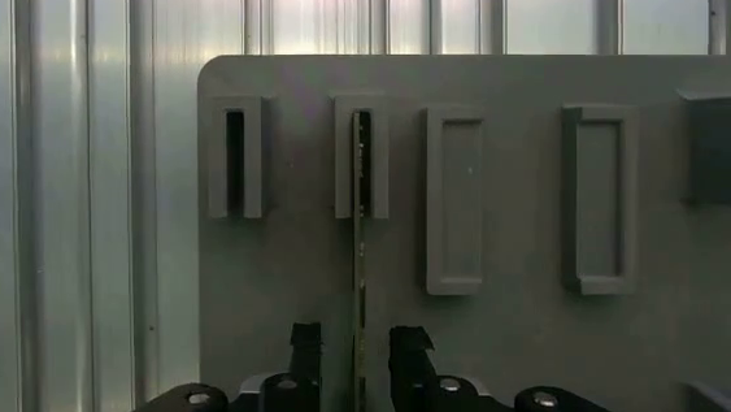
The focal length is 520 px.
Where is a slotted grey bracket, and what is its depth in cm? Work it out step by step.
Pixel: (599, 139)
Opposite edges: (599, 105), (599, 294)
Apparent size = 294 - 105 = 189 px
Actual size ≈ 5.8 cm
Distance from the camera = focal length * actual size / apparent size = 520 * 5.8 / 189 = 16.0 cm
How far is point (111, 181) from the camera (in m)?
0.177
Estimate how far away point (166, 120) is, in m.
0.176
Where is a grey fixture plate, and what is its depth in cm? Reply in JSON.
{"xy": [487, 130], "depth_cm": 16.8}
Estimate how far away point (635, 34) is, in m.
0.174
